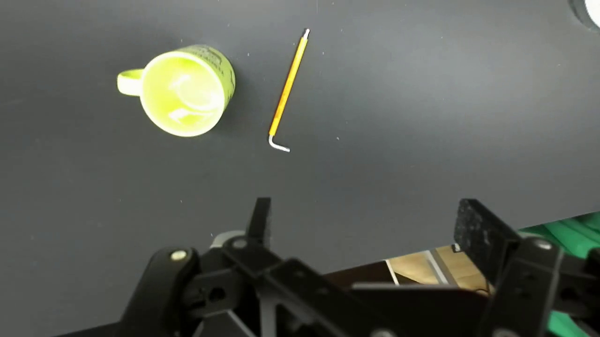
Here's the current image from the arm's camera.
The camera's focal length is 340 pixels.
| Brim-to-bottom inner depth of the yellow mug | 0.088 meters |
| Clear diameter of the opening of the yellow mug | 0.078 meters |
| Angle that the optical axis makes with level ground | 64° |
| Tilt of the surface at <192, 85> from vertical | 86° |
